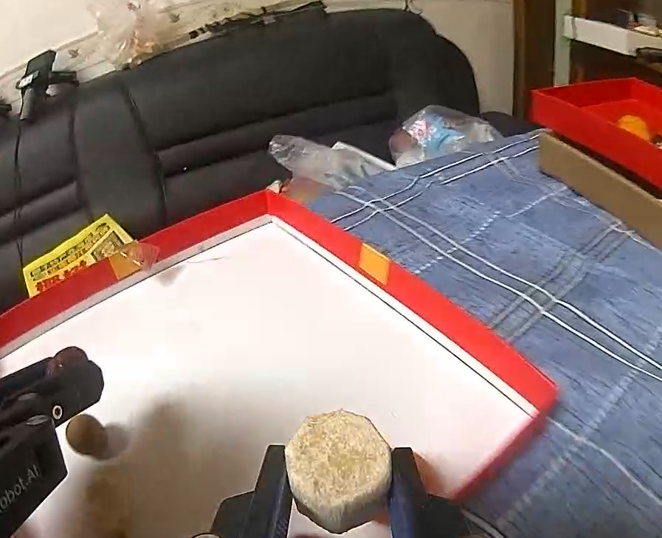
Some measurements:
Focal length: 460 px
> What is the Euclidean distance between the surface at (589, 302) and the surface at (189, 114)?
983 millimeters
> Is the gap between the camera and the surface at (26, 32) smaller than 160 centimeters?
yes
